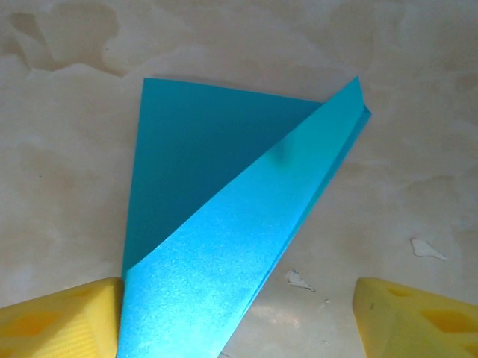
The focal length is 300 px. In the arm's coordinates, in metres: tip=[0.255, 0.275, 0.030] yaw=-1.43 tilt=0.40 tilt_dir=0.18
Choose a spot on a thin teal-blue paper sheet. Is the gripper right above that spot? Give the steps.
Thin teal-blue paper sheet: pixel (234, 164)
Going straight down, the gripper lands at: (241, 284)
Offset right in the image ≈ -0.001 m
Offset up in the image ≈ 0.041 m
Image right, in the arm's axes = (cos(yaw), sin(yaw)) = (cos(-1.43), sin(-1.43)) = (0.140, -0.990)
Image up, in the arm's axes = (-sin(yaw), cos(yaw)) = (0.990, 0.140)
Move = offset right × image right + offset up × image up = -0.001 × (0.140, -0.990) + 0.041 × (0.990, 0.140) = (0.040, 0.007) m
Target = tip + move = (0.255, 0.275) + (0.040, 0.007) = (0.295, 0.282) m
Length of the move = √(0.040² + 0.007²) = 0.041 m
Lined up (within 0.02 m)? 0.041 ≥ 0.02, so no
